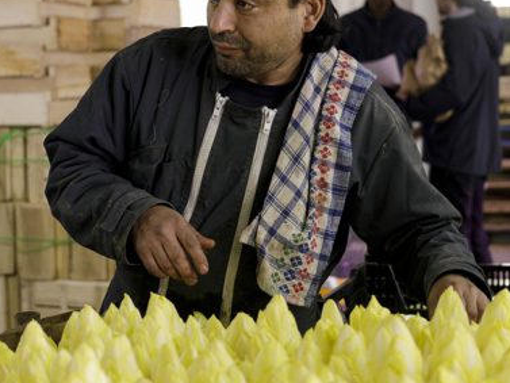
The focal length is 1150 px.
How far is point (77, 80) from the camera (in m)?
6.258
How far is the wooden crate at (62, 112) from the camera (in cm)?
619.1
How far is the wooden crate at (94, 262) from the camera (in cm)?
605.1
